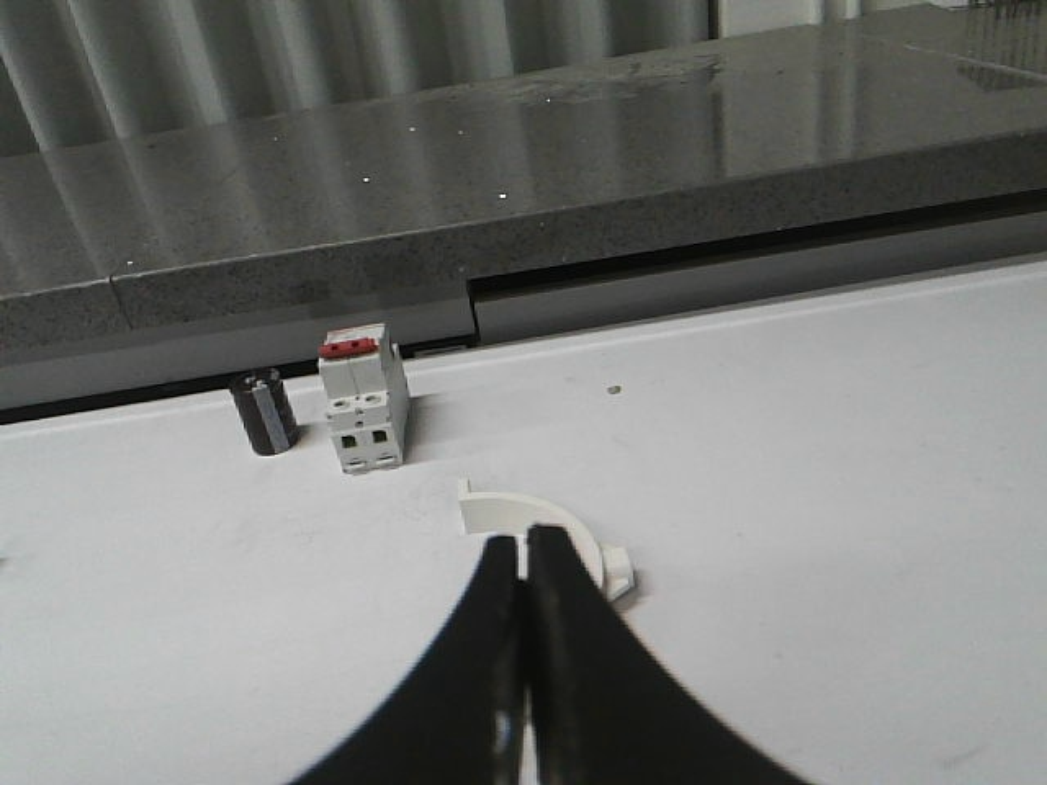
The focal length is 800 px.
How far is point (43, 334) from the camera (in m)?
0.557
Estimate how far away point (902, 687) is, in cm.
29.1
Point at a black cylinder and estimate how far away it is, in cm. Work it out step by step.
Location: (259, 396)
Edge pixels: (250, 371), (279, 451)
Apparent size = sqrt((279 - 250)^2 + (451 - 371)^2) = 85 px
Real size ≈ 5.2 cm
Depth = focal length * real size / apparent size = 800 * 5.2 / 85 = 48.9 cm
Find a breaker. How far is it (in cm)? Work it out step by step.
Location: (362, 367)
Edge pixels: (355, 327), (377, 466)
Apparent size = sqrt((377 - 355)^2 + (466 - 327)^2) = 141 px
Real size ≈ 8.1 cm
Depth = focal length * real size / apparent size = 800 * 8.1 / 141 = 46.0 cm
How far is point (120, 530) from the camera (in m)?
0.450
